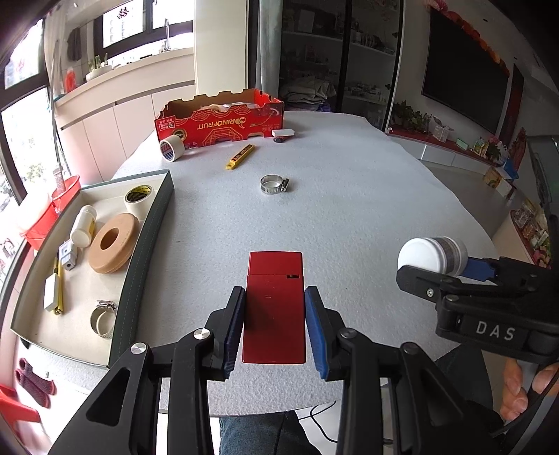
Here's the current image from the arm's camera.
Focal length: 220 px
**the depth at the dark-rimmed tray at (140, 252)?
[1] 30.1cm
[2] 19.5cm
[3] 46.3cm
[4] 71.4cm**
[2] 19.5cm

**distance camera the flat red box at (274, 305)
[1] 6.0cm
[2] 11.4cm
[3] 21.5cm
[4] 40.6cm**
[2] 11.4cm

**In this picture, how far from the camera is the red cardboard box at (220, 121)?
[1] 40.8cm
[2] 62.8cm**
[1] 40.8cm

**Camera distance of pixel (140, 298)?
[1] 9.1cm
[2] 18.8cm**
[2] 18.8cm

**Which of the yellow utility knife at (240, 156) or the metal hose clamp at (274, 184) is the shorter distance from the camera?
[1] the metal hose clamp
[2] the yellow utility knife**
[1] the metal hose clamp

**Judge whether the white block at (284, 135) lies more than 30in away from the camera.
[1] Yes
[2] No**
[2] No

